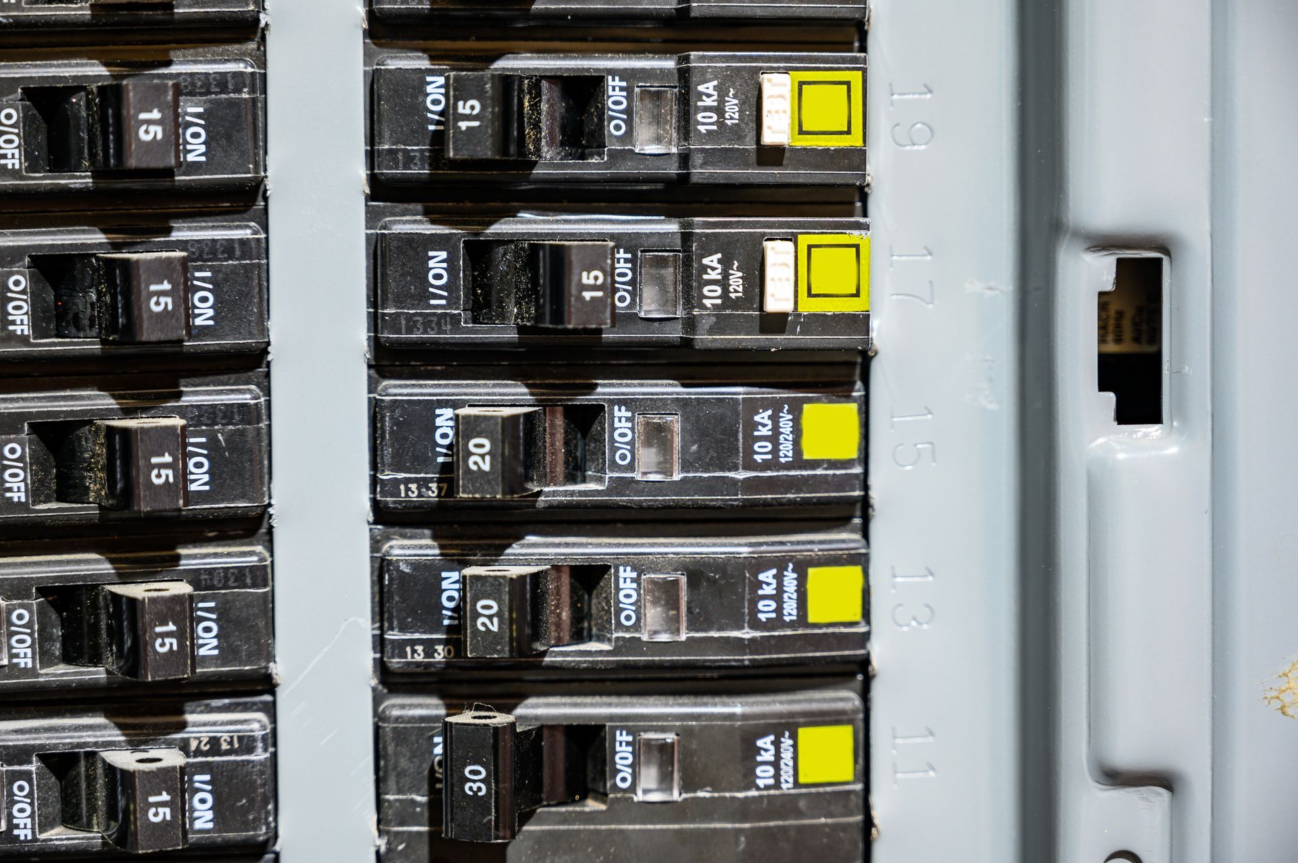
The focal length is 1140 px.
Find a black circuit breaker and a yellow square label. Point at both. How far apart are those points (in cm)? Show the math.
Black circuit breaker: pixel (620, 280), depth ≈ 13.6 cm
Yellow square label: pixel (833, 273), depth ≈ 13.7 cm
Difference in the image plane ≈ 2.6 cm
Depth difference = 13.7 − 13.6 = 0.1 cm
Straight-line distance = √(difference in the image plane² + depth difference²) = √(2.6² + 0.1²) = 2.6 cm
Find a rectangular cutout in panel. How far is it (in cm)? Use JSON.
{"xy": [1132, 340], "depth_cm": 13.5}
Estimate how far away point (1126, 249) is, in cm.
13.1
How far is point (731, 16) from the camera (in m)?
0.135
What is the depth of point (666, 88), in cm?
13.5
